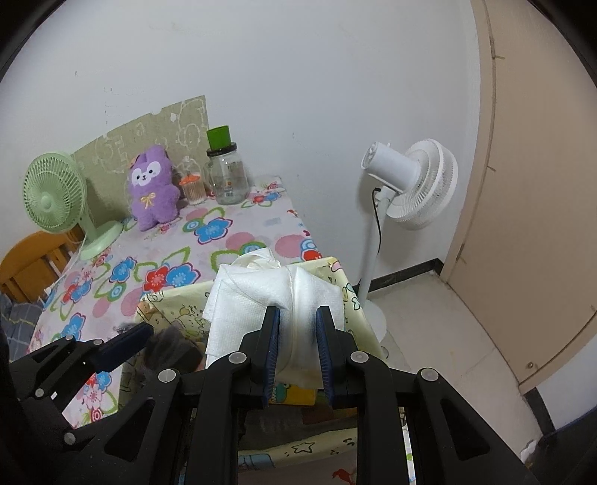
What distance is pixel (281, 90) from the camera at (centimeters)? Format: JSON
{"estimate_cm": 50.4}
how far away is pixel (291, 227) from the camera in this shot
(in centimeters) Format: JSON
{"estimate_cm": 42.9}
How far is pixel (466, 272) away from pixel (139, 269) (centimeters)? Format: JSON
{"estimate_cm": 135.1}
